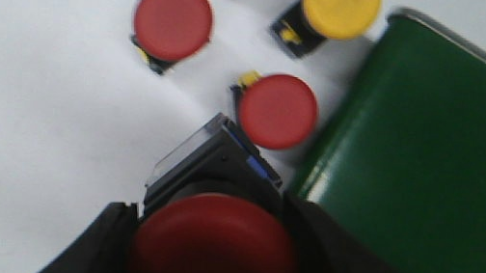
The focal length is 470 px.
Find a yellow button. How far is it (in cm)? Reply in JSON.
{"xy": [340, 4], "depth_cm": 22.8}
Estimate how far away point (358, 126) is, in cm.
23.5
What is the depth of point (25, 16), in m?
0.29
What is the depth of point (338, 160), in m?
0.23
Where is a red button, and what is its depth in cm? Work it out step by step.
Location: (174, 18)
Edges: (136, 39), (208, 3)
Apparent span = sqrt((208 - 136)**2 + (39 - 3)**2) = 80 px
Physical span ~ 3.8 cm
Depth = focal length * physical span / apparent span = 470 * 3.8 / 80 = 22.3 cm
